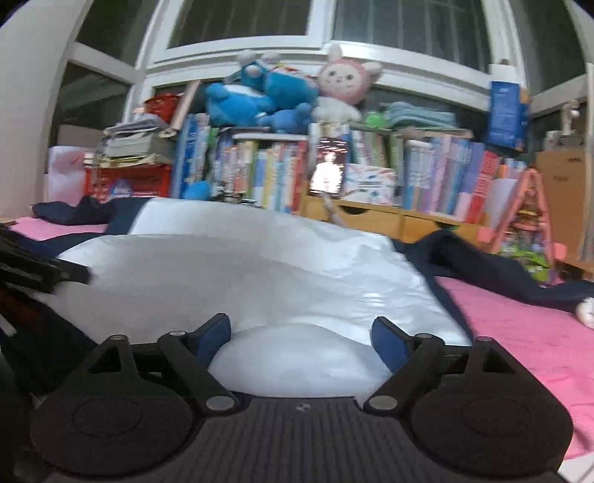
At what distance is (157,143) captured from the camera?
0.645m

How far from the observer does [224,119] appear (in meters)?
0.687

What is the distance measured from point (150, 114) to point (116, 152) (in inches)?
5.91

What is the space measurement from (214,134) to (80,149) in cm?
48.6

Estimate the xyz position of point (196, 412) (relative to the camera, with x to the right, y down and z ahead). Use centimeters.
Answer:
(-2.4, 3.6, 5.4)

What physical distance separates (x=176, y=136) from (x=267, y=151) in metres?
0.265

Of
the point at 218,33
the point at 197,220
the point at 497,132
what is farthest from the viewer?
the point at 218,33

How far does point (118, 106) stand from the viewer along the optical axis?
0.804m

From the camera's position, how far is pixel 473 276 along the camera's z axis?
1.097ft

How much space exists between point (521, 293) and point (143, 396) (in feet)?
1.406

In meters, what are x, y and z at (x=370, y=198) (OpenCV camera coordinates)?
(0.167, -0.141, 0.669)

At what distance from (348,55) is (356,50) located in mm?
36

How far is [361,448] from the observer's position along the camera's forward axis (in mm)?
43

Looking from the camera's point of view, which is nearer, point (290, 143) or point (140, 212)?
point (140, 212)

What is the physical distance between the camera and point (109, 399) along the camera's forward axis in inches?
1.89

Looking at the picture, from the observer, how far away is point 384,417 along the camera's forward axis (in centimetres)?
5.2

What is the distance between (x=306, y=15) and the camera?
798mm

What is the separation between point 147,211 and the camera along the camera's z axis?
1.295ft

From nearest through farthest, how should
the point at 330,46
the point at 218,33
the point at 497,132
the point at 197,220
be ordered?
the point at 197,220 < the point at 497,132 < the point at 330,46 < the point at 218,33

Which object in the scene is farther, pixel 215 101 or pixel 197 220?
pixel 215 101

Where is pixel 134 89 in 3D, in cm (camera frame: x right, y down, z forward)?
(-67.3, -66.6, 82.7)

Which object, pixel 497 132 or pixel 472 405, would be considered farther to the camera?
pixel 497 132

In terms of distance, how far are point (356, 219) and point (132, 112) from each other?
3.171 ft
